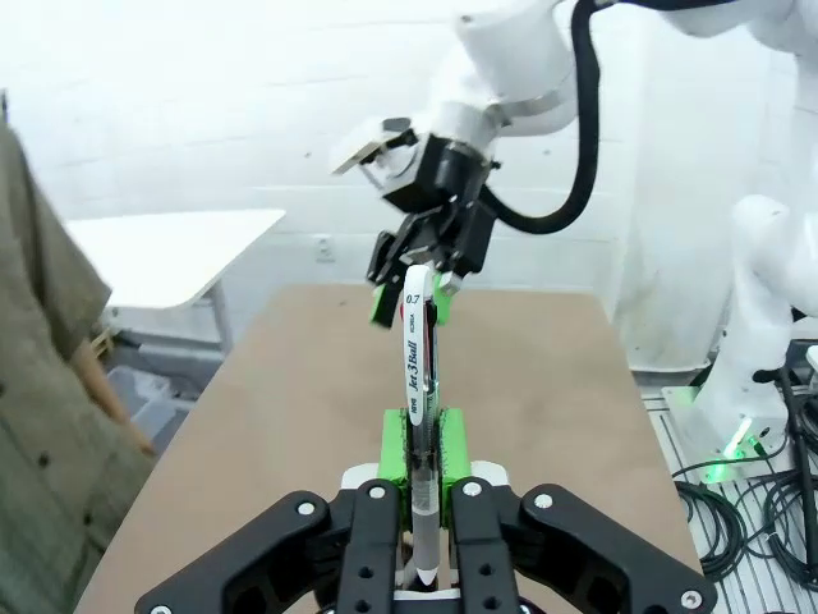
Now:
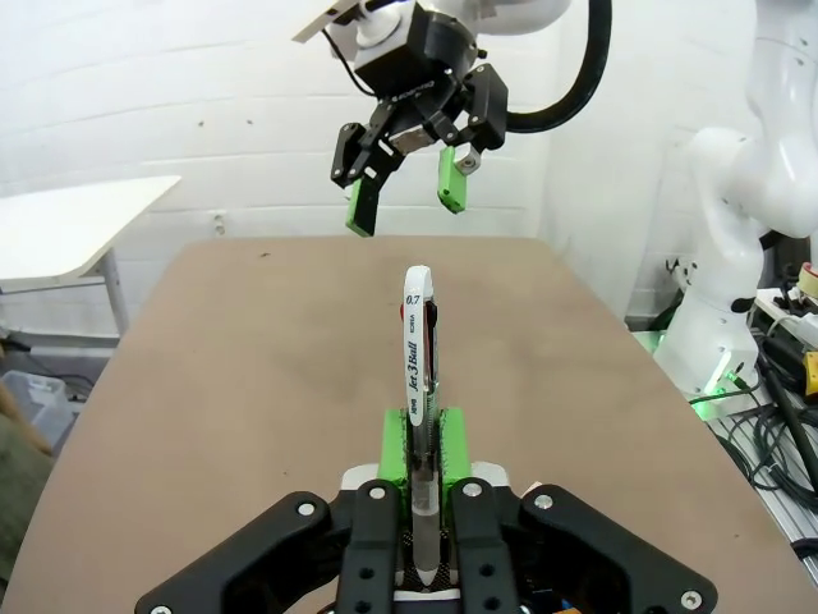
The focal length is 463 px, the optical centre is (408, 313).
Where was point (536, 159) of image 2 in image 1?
[622, 198]
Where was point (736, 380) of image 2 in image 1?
[756, 445]
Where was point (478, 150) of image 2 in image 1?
[460, 275]
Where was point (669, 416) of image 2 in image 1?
[645, 482]
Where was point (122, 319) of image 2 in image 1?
[225, 338]
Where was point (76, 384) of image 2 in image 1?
[180, 382]
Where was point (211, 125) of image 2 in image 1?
[317, 157]
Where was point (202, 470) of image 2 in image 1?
[263, 479]
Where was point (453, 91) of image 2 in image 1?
[452, 219]
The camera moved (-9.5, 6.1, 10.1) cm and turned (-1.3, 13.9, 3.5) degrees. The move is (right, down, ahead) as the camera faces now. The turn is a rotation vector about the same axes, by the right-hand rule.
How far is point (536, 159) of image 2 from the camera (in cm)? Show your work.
Match in image 1: (622, 198)
Lens distortion: too large to triangulate
Estimated depth ≈ 154.6 cm
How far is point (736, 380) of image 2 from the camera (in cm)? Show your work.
Match in image 1: (756, 445)
Lens distortion: too large to triangulate
Estimated depth ≈ 57.8 cm
